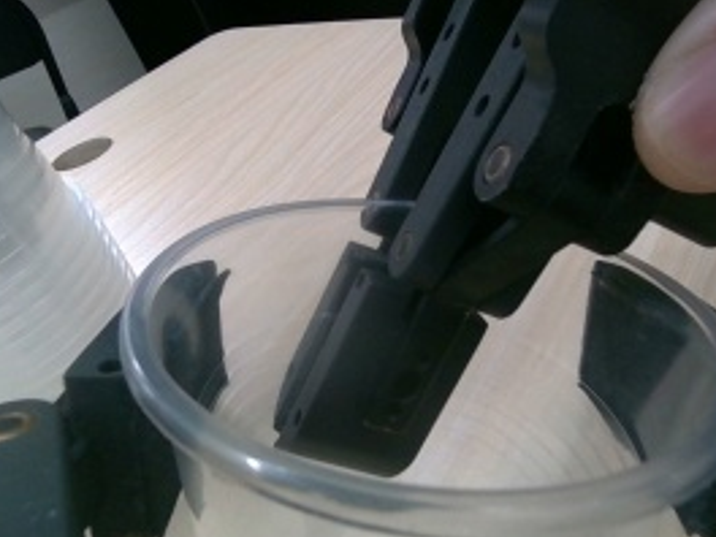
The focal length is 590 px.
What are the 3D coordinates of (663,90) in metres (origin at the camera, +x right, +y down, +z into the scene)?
(0.033, -0.019, 0.064)

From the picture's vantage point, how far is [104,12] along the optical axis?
5.175ft

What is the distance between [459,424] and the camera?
0.614 ft

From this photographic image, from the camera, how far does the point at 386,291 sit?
9.6cm

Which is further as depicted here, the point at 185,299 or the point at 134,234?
the point at 134,234

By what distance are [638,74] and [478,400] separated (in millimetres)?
138

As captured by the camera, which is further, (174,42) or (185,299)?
(174,42)

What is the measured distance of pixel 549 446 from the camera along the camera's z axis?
16.9 cm

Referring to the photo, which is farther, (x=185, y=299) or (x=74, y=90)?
(x=74, y=90)

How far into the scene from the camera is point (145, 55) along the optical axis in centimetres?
137.4

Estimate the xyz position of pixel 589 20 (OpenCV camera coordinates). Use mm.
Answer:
(26, -28, 67)

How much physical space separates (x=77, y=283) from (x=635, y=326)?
0.14 meters

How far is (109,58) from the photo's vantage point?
162.3cm

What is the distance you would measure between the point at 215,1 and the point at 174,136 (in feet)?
3.83

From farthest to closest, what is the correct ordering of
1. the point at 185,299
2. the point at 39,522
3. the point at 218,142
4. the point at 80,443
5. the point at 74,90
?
1. the point at 74,90
2. the point at 218,142
3. the point at 185,299
4. the point at 80,443
5. the point at 39,522

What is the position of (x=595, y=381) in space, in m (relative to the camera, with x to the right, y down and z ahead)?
(0.048, 0.023, 0.121)

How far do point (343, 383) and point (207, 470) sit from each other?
40 mm

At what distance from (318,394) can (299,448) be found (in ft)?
0.04

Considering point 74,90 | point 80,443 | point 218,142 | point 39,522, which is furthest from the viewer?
point 74,90

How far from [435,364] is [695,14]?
6.2cm

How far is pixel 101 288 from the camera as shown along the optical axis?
16.8 cm

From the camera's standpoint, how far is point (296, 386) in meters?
0.09

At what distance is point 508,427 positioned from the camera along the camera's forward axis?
0.18 metres
